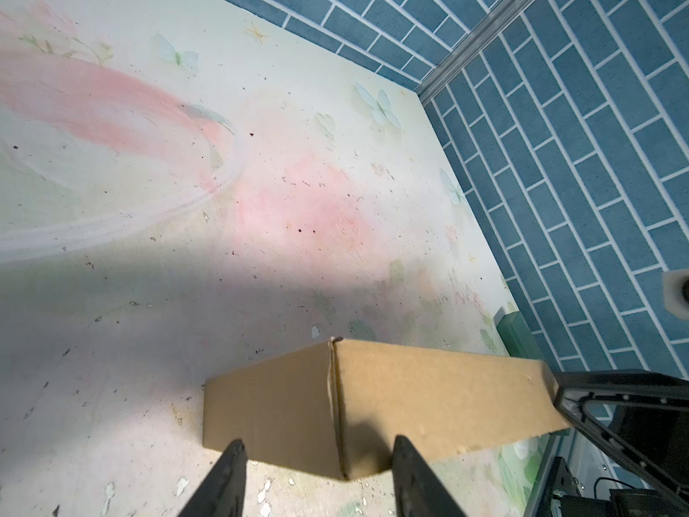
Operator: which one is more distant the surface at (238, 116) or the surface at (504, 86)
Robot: the surface at (504, 86)
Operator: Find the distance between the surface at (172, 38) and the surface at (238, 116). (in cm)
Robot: 9.2 cm
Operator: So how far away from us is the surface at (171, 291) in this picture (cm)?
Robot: 20.0 cm
